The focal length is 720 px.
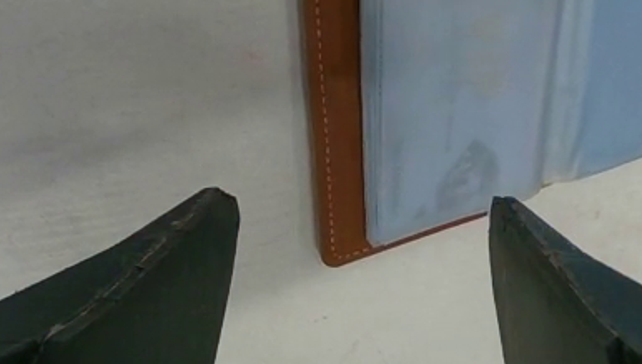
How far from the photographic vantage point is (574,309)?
0.085m

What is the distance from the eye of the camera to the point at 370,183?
0.663ft

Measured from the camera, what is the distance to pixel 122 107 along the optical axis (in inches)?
6.59

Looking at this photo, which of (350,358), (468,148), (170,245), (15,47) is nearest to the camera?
(170,245)

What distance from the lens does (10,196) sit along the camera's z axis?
0.167m

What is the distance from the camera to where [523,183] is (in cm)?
22.7

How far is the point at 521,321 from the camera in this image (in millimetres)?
114

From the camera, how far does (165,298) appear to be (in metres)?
0.109

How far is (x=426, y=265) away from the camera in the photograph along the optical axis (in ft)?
0.779

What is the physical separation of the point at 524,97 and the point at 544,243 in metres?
0.108

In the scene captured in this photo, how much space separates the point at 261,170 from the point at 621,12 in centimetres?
11.7

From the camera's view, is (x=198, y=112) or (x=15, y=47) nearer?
(x=15, y=47)

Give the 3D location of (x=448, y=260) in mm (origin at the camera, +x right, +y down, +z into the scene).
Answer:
(43, 26, 241)

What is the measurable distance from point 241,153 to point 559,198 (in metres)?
0.123

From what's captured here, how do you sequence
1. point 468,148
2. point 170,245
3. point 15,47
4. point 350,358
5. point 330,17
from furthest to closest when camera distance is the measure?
point 350,358 > point 468,148 > point 330,17 > point 15,47 > point 170,245

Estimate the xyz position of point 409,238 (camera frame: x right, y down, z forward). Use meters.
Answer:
(0.028, 0.017, 0.221)

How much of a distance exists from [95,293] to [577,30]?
16.2cm

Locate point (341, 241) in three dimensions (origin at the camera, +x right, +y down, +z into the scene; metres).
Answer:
(0.006, 0.017, 0.210)

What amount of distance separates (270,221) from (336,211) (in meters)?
0.019

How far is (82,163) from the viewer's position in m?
0.170

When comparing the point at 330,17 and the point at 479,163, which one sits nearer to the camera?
the point at 330,17

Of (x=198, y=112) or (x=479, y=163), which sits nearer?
(x=198, y=112)
